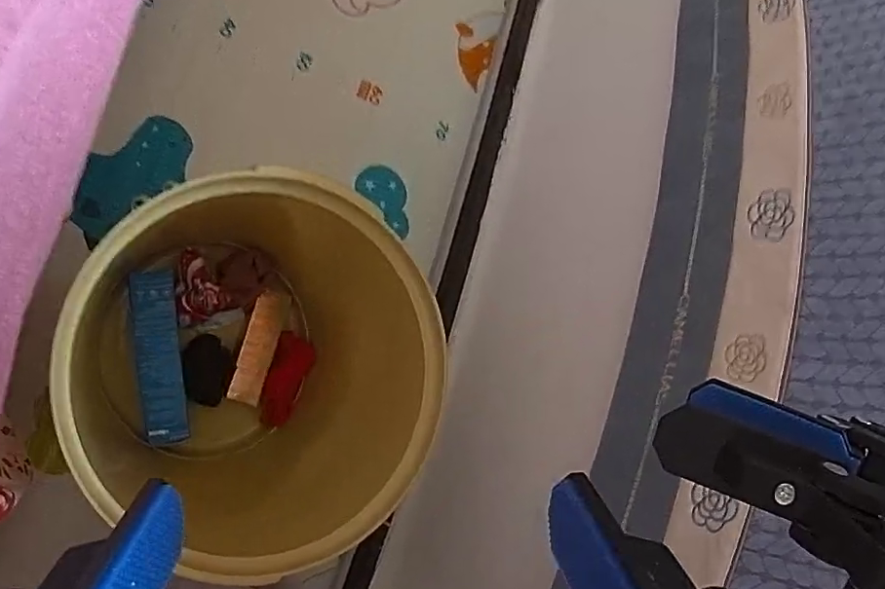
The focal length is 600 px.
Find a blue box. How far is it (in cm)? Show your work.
Position in the image: (155, 325)
Endpoints: (149, 271), (167, 444)
Size in the image = √((167 - 149)² + (444 - 271)²) = 174 px
Physical size ≈ 17.4 cm
Depth = focal length × physical size / size in the image = 600 × 17.4 / 174 = 60.0 cm
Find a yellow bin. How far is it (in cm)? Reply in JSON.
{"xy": [274, 500], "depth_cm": 52.1}
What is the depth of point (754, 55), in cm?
36.3
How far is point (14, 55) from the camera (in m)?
0.175
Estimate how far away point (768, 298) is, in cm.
32.6
